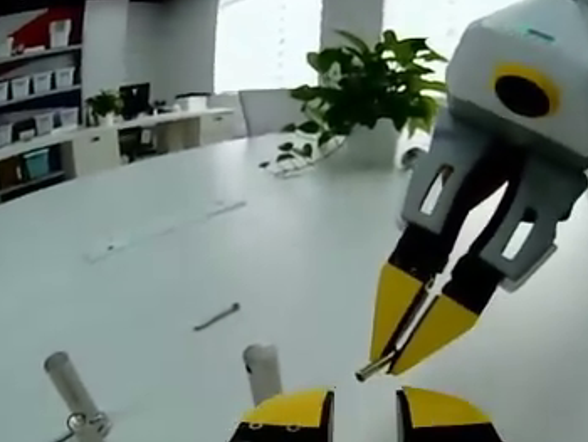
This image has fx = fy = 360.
### Work out how far the point at (x=563, y=59) is from the camera's viewpoint. Give it in millimetres.
82

### Check whether the distance from the camera to the point at (x=121, y=66) is below 1900 millimeters. True or false?
false

### what depth is the point at (x=225, y=330) at
Give it in millimetres.
303

